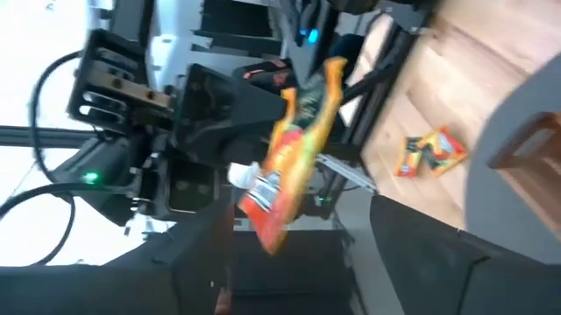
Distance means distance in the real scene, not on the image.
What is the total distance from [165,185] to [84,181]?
7.0cm

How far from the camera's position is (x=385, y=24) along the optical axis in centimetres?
60.6

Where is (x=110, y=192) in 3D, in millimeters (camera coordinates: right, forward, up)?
(-132, 222, -25)

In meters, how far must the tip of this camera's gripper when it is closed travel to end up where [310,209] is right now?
0.785

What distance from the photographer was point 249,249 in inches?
86.81

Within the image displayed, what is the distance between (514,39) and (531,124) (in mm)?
151

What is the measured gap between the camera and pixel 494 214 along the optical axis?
352 mm

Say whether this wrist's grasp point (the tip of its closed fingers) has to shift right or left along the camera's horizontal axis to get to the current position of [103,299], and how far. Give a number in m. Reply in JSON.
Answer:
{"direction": "left", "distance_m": 0.034}

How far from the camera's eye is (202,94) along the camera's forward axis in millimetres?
194

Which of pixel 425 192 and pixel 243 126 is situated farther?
pixel 425 192

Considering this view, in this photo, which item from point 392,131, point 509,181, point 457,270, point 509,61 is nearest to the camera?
point 457,270

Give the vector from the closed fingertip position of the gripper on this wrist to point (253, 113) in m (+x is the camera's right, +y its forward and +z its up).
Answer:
(-0.025, 0.062, 0.047)

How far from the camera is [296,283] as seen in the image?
2101 mm

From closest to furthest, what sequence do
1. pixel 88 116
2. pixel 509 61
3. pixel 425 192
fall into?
pixel 88 116 → pixel 509 61 → pixel 425 192

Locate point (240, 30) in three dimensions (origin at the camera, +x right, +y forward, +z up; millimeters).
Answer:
(-700, 5309, 2442)

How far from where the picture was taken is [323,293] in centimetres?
208.2

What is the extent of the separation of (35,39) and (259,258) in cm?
331.3

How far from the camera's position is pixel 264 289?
2.036 m

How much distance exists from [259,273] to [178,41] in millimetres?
4993

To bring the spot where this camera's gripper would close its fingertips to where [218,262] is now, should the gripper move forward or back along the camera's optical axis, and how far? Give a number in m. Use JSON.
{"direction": "back", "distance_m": 0.022}

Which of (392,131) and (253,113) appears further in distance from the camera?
(392,131)

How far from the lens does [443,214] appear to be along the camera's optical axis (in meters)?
0.436

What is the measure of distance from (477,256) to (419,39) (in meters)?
0.544

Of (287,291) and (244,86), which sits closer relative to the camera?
(244,86)

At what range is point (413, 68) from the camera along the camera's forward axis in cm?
51.8

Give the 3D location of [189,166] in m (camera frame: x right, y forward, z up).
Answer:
(-0.070, 0.226, -0.005)

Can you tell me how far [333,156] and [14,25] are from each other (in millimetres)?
3942
